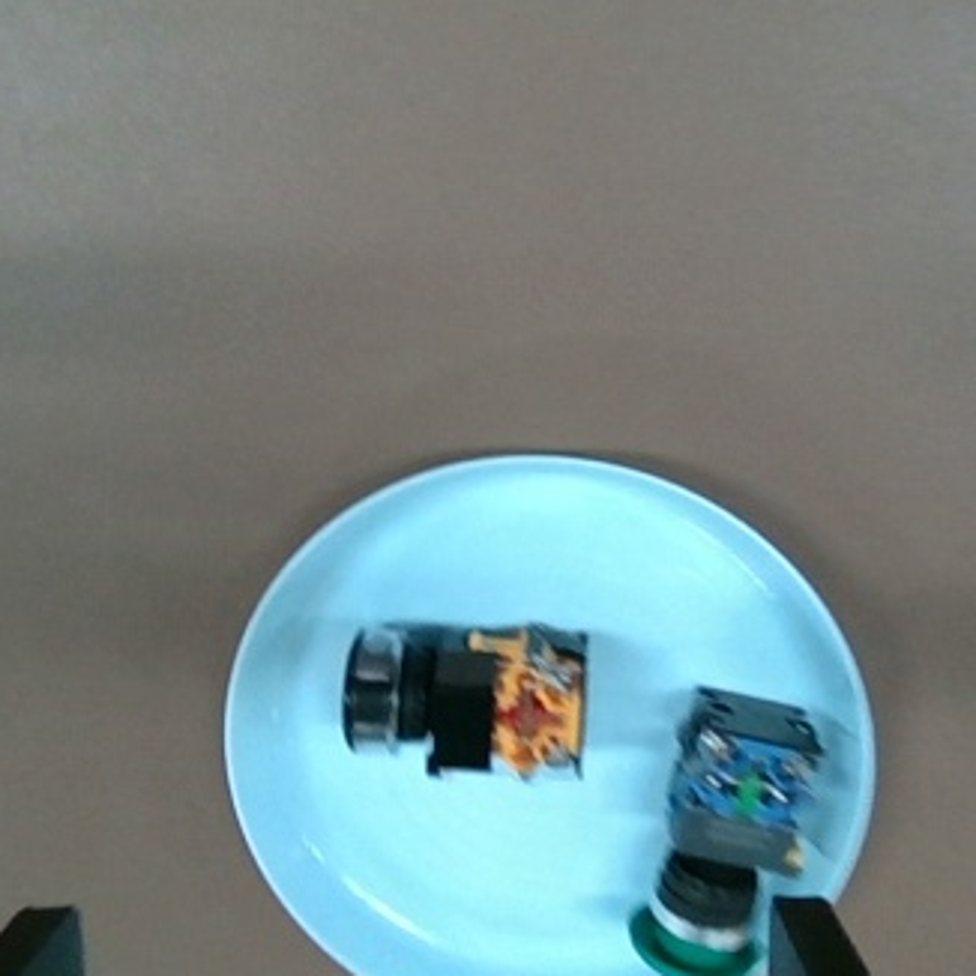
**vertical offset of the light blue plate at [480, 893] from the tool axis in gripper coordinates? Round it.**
down by 8 centimeters

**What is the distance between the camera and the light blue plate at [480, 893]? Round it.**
36 centimeters

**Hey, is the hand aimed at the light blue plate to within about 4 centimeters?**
nope

